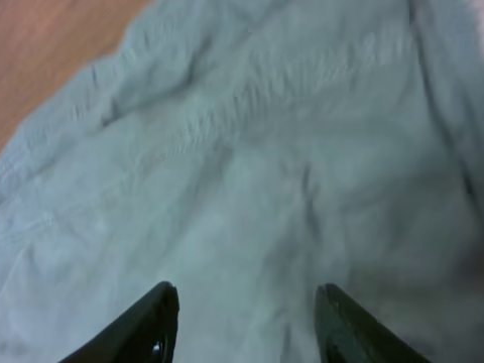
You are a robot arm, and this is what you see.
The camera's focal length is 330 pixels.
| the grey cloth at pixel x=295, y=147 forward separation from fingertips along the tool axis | 3.0 in |
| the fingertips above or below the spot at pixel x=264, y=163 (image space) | below |
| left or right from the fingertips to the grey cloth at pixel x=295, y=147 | right |
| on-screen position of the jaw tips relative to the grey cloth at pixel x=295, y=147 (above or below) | below |
